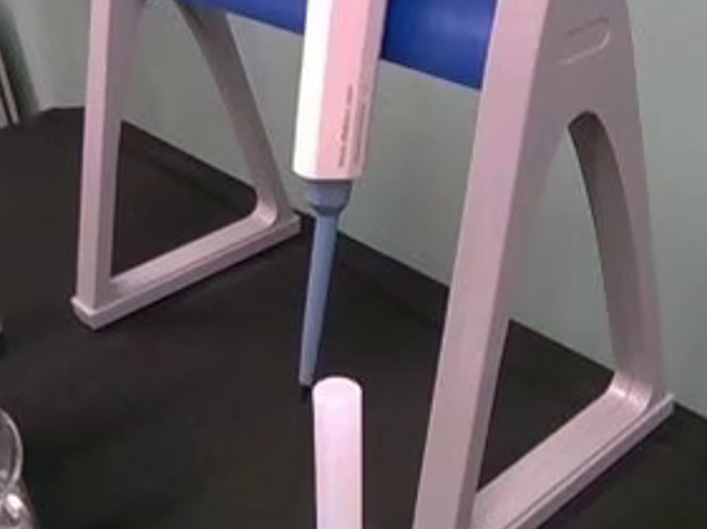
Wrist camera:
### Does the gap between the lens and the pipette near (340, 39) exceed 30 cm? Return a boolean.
true

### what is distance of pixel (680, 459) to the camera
47.9 cm.

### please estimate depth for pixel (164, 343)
58.3 cm.

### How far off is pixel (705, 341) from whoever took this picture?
Maybe 84.7 cm.

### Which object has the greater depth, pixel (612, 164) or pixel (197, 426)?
It's pixel (197, 426).

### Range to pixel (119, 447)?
About 51.2 cm.

